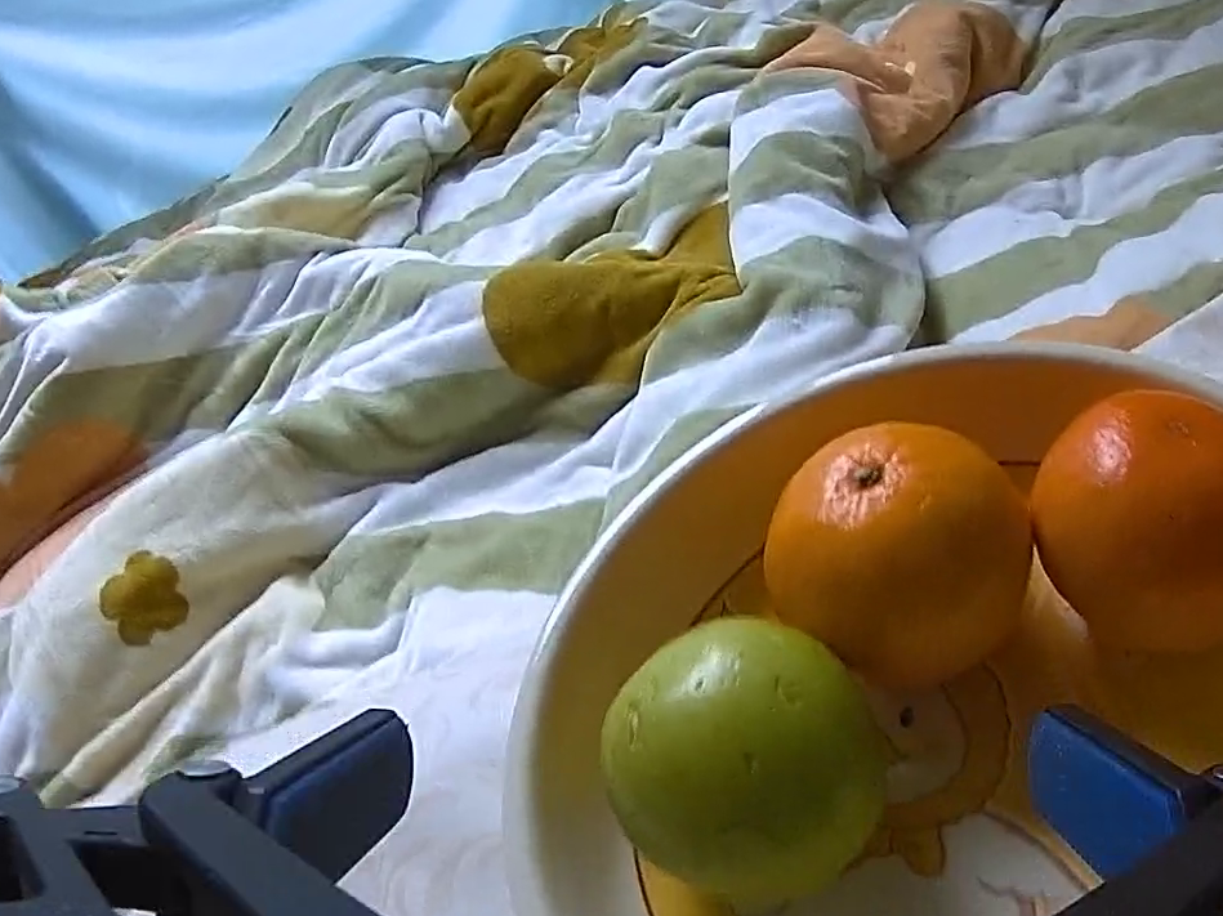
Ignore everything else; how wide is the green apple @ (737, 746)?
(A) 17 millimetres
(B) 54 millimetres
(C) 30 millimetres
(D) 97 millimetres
B

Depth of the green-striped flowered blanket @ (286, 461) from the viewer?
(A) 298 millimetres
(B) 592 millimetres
B

